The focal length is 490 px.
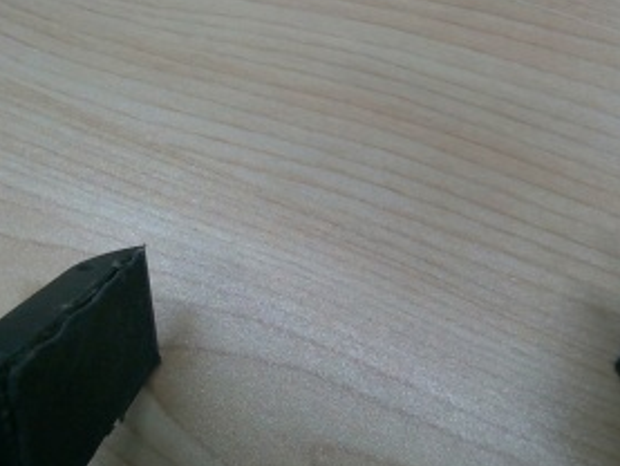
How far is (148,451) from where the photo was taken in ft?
0.312

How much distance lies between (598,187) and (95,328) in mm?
111

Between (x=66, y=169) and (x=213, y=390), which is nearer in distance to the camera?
(x=213, y=390)

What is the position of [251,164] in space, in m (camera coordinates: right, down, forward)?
(-0.014, -0.017, 0.121)

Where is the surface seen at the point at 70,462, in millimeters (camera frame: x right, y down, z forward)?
(-31, 30, 66)

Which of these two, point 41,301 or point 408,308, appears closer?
point 41,301

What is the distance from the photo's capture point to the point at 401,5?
0.140m

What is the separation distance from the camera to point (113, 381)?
2.93 inches

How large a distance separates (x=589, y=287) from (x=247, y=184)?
3.22 inches

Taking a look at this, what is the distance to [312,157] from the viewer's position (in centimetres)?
12.1

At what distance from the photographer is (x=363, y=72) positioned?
131mm

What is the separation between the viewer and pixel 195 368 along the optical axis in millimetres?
101

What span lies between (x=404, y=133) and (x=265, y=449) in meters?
0.079

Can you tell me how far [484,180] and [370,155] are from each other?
0.028 meters

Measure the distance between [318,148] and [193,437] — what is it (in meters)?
0.070

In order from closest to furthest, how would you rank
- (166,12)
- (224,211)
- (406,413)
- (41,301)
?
(41,301), (406,413), (224,211), (166,12)

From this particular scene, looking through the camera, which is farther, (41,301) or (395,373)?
(395,373)

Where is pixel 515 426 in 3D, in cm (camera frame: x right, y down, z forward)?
(4.0, 3.8, 9.2)

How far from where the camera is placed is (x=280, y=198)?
0.382 feet

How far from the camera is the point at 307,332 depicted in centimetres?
10.3

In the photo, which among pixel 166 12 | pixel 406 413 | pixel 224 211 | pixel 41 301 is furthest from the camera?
pixel 166 12

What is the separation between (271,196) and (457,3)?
8.2cm

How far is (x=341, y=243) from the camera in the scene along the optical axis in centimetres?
11.1
